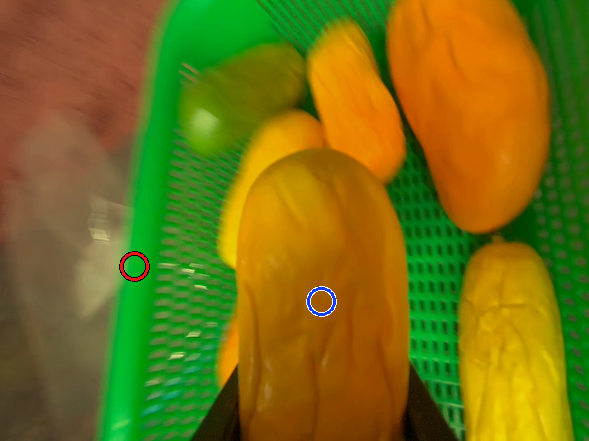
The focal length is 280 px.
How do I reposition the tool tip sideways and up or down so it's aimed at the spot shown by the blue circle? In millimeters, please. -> Move 1 mm to the left and 37 mm up to align with the spot shown by the blue circle.
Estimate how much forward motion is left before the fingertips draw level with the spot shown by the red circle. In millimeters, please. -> 80 mm from the fingertips.
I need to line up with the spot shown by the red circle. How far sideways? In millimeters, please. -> Around 120 mm to the left.
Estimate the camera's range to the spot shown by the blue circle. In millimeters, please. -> It's roughly 70 mm from the lens.
